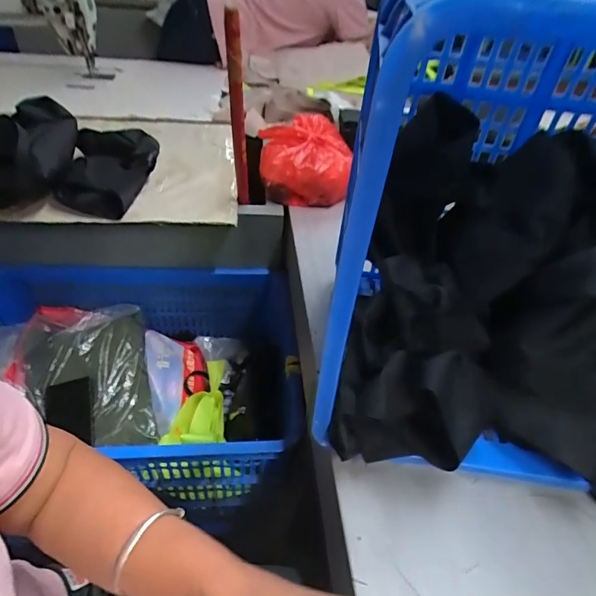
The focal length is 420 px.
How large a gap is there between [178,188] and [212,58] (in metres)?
0.795

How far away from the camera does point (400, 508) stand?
430mm

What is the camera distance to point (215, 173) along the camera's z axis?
0.847 metres

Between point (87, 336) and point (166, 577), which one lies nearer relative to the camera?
point (166, 577)

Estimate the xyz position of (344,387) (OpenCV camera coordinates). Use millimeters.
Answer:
(49, 95, 447)

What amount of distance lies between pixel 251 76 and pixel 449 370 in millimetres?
1161

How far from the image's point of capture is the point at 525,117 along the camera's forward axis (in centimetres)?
50.6

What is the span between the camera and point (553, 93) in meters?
0.482

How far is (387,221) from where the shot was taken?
0.485 m

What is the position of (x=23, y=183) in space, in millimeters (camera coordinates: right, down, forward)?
(-438, -183, 676)

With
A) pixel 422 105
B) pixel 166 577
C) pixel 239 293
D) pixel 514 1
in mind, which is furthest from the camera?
pixel 239 293

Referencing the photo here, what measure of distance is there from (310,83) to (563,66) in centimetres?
95.1

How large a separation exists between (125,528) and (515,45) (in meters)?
0.581

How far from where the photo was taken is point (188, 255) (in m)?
0.845

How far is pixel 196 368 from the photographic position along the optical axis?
937 millimetres

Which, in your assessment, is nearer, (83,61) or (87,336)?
(87,336)

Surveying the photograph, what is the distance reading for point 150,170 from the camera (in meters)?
0.848

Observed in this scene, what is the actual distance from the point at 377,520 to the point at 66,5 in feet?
4.524

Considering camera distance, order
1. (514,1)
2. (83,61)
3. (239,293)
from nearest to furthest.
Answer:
(514,1) → (239,293) → (83,61)

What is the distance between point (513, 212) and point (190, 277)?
630mm

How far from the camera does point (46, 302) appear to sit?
872 millimetres

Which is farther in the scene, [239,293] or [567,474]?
[239,293]

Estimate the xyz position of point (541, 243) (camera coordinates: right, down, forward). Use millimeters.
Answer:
(261, -58, 455)
